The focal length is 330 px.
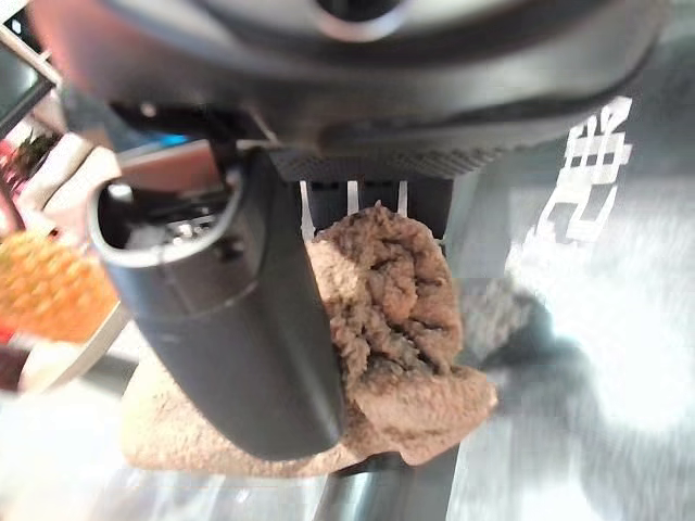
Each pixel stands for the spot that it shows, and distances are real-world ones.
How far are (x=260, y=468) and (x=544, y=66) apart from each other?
0.113 m

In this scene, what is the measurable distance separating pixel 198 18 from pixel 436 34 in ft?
0.098

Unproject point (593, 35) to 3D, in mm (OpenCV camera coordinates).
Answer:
(33, -31, 43)

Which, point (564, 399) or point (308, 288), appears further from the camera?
point (564, 399)

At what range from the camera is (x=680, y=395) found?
9.3cm

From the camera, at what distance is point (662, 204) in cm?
11.8

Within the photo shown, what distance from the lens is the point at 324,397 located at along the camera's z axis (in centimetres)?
7.1

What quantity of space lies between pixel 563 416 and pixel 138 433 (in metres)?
0.137

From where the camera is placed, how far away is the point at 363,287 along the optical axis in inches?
3.18

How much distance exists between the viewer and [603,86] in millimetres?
49

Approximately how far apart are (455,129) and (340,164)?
0.031m

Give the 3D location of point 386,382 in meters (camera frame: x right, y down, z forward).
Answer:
(0.009, 0.027, 0.076)

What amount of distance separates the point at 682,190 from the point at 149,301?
17.1cm

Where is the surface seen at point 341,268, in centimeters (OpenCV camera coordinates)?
(-0.1, 0.0, 8.4)

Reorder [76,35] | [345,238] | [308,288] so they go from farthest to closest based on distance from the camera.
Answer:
1. [345,238]
2. [308,288]
3. [76,35]

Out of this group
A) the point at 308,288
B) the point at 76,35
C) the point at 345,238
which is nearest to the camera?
the point at 76,35

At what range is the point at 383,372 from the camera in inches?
3.03

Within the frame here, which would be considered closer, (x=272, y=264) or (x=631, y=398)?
(x=272, y=264)

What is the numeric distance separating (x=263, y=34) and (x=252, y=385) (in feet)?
0.183

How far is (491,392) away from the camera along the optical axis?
3.57 inches

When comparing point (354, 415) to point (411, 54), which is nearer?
point (411, 54)

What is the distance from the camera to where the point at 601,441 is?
0.318 feet

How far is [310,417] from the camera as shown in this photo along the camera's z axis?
70 mm
